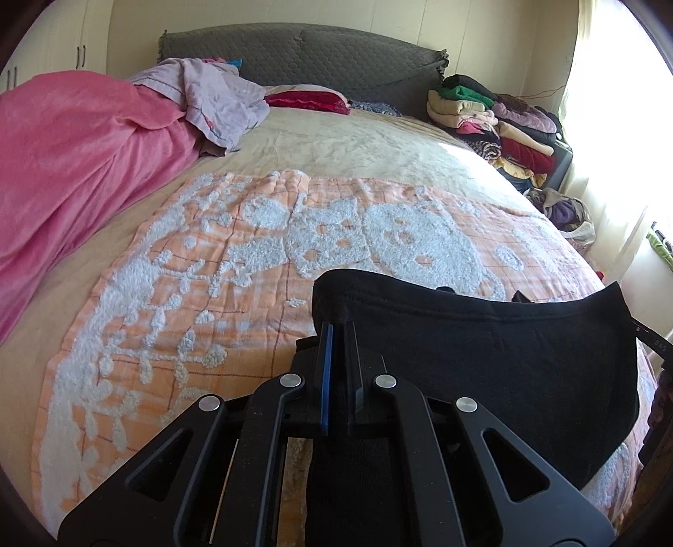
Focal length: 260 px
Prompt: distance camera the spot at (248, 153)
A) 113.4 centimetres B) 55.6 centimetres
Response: B

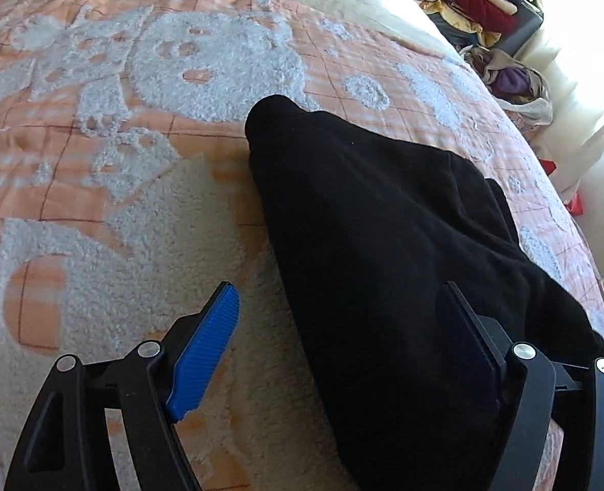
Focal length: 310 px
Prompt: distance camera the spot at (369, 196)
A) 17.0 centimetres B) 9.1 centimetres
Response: A

